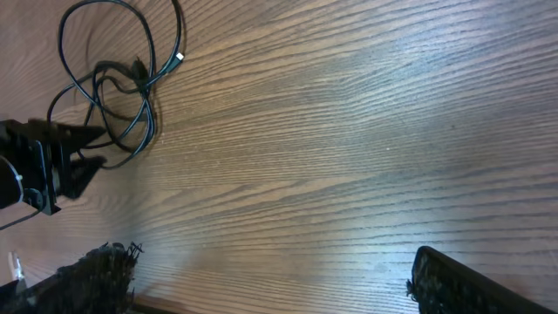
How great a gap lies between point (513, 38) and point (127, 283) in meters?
0.265

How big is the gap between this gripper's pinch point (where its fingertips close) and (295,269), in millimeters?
247

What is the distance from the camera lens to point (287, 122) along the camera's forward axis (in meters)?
0.290

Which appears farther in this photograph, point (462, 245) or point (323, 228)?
point (323, 228)

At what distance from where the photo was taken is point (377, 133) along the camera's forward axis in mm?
250

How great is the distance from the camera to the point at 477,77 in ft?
0.680

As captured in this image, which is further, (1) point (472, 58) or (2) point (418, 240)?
(2) point (418, 240)

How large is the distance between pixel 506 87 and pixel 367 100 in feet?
0.318

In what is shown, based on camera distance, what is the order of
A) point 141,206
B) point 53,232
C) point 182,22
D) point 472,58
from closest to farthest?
1. point 472,58
2. point 182,22
3. point 141,206
4. point 53,232

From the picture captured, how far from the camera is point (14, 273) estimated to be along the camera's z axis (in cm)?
80.3

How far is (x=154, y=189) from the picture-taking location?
16.37 inches

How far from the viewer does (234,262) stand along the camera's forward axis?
36.7cm

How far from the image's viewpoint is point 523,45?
19.2 cm

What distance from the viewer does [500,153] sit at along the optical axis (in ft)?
0.688

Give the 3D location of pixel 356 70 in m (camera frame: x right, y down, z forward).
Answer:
(0.070, -0.075, 0.248)

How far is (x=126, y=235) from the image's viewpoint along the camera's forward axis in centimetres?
47.7

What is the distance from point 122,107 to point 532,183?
0.472m

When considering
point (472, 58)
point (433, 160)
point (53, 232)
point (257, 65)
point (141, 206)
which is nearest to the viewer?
point (472, 58)

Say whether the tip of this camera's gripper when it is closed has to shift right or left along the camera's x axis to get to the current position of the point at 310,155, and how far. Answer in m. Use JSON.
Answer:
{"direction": "right", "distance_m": 0.035}

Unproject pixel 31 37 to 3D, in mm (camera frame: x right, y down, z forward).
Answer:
(-434, -210, 498)

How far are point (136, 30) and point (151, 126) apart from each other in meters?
0.126

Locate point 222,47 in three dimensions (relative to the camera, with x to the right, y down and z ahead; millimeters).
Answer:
(-59, -118, 309)

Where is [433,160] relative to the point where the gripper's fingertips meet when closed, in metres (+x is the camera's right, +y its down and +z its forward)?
(0.130, -0.030, 0.138)

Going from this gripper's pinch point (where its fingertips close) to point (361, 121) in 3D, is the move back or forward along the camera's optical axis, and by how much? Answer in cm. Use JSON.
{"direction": "forward", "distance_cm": 16.0}

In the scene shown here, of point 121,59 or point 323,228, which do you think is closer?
point 323,228

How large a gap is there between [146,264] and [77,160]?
20.5 centimetres

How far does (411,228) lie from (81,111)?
0.515 metres
